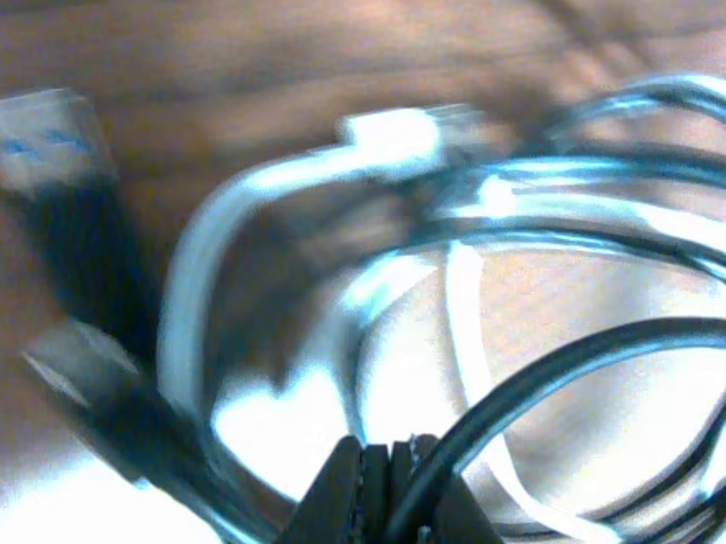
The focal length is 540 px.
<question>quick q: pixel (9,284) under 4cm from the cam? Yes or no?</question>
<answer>no</answer>
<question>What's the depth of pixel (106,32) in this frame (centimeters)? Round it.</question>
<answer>~8cm</answer>
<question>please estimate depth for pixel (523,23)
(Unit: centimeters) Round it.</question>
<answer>~11cm</answer>
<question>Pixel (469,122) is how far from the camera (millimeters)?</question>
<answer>~114mm</answer>
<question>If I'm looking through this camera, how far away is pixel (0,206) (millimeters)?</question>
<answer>~83mm</answer>
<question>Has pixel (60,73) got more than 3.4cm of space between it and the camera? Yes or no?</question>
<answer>yes</answer>
